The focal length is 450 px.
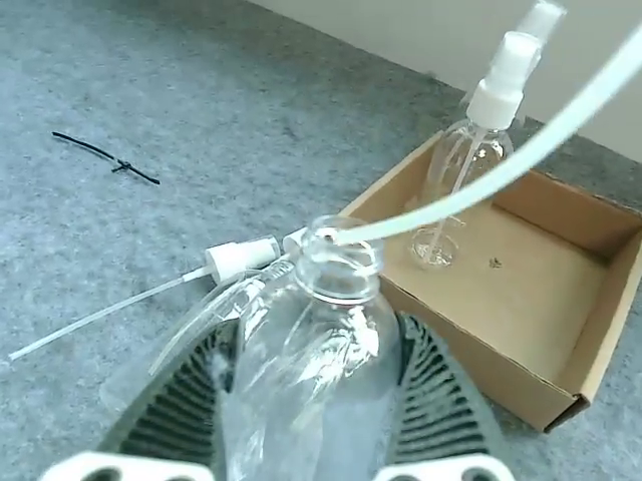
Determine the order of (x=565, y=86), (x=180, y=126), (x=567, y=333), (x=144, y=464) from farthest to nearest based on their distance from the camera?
(x=565, y=86)
(x=180, y=126)
(x=567, y=333)
(x=144, y=464)

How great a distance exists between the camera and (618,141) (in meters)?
0.411

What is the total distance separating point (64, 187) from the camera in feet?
1.041

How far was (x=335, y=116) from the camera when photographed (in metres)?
0.417

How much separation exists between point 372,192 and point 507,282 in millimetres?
105

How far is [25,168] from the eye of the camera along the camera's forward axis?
0.329m

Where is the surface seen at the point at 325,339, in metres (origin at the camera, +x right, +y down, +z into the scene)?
(-0.002, 0.024, 0.109)

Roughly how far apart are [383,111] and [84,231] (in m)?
0.276

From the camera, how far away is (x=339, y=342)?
0.109 meters

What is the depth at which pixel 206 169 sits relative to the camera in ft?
1.135

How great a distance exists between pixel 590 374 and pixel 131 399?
0.699ft

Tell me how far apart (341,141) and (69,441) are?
28.5cm

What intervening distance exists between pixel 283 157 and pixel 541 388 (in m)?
0.248

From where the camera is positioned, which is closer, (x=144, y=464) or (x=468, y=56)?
(x=144, y=464)

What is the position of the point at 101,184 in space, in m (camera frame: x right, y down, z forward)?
(-0.164, -0.040, 0.323)

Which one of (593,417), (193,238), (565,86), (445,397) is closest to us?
(445,397)

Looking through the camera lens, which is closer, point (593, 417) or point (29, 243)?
point (593, 417)

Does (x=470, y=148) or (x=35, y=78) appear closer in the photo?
(x=470, y=148)

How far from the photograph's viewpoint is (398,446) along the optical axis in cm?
8.4

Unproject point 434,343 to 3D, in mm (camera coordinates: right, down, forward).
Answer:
(24, 24, 106)

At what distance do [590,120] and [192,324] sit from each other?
1.277 ft

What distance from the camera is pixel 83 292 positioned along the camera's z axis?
0.259 metres

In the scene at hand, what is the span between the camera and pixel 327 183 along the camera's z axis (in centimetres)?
34.7
